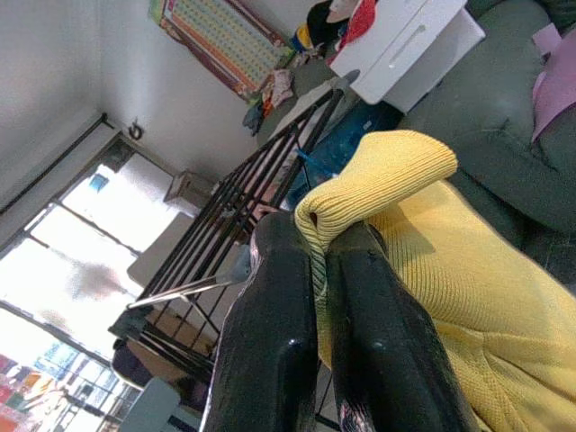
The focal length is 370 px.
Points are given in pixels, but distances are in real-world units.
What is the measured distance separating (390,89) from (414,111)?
4.33 inches

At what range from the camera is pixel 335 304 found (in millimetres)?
72

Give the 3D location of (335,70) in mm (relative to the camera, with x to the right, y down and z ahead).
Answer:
(134, -438, 1095)

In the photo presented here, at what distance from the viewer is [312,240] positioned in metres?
0.080

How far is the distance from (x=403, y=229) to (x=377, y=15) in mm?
1071

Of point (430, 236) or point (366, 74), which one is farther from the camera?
point (366, 74)

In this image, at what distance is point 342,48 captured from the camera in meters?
1.079

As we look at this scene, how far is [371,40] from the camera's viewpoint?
1025mm

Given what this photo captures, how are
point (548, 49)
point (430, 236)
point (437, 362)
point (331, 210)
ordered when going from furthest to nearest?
point (548, 49)
point (430, 236)
point (331, 210)
point (437, 362)

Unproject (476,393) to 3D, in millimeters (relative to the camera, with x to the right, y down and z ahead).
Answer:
(51, 49, 99)

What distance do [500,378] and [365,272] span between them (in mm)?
67

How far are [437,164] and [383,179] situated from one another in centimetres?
1.5

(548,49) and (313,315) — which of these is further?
(548,49)

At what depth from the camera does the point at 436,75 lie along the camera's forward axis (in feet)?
3.423

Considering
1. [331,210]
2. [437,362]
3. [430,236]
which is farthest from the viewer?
[430,236]

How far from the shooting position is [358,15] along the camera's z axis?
3.365 feet

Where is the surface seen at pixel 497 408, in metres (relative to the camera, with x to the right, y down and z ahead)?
(0.057, 0.053, 0.099)

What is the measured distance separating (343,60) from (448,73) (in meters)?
0.304

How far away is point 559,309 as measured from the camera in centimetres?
11.3

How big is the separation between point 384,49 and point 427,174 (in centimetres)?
105.4

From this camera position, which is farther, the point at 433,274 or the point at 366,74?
the point at 366,74

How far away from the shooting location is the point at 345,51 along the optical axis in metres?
1.076

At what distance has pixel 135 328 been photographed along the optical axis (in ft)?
3.289
